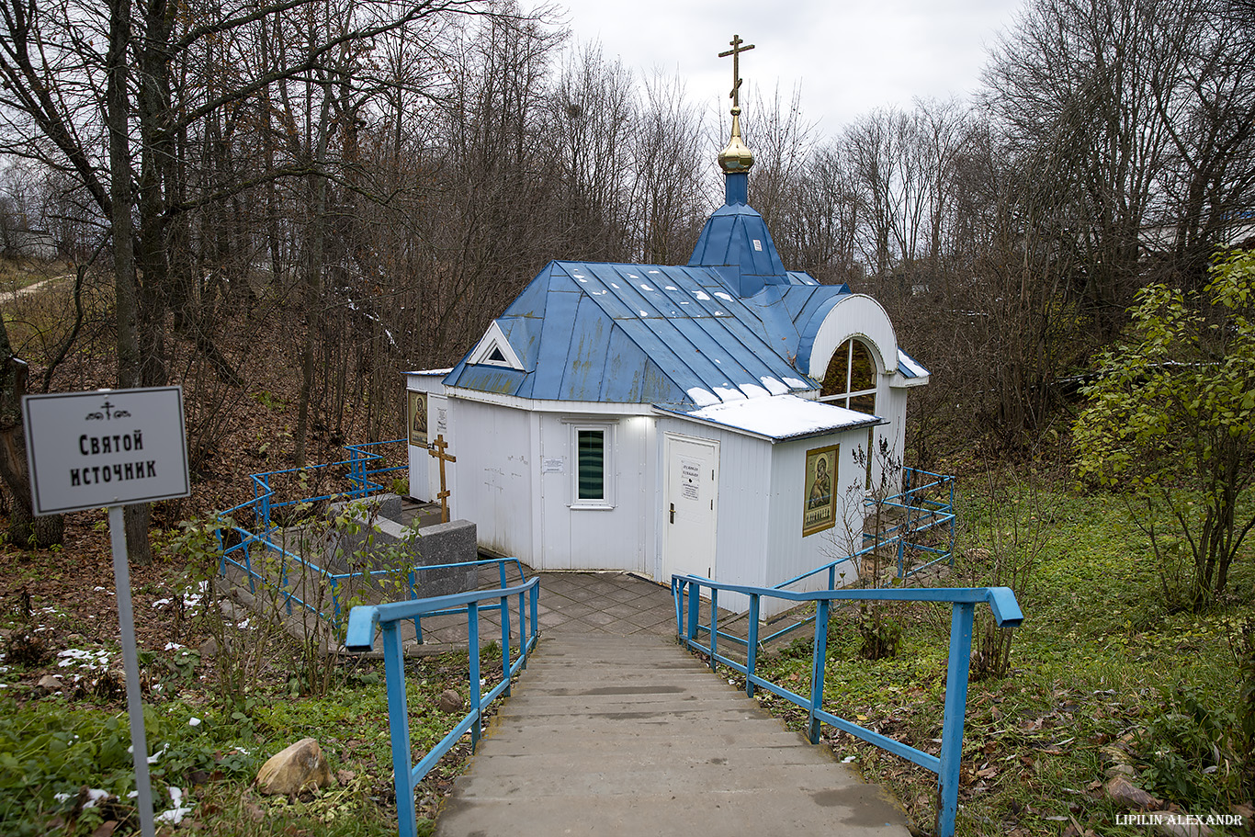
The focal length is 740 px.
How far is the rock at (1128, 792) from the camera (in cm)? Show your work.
Edges: (1109, 779), (1155, 808)
True span: about 25.4 cm
Span in the image = sqrt((1155 - 1109)^2 + (808 - 779)^2) = 54 px
Distance from the camera = focal length * true span / span in the image = 740 * 25.4 / 54 = 348.1 cm
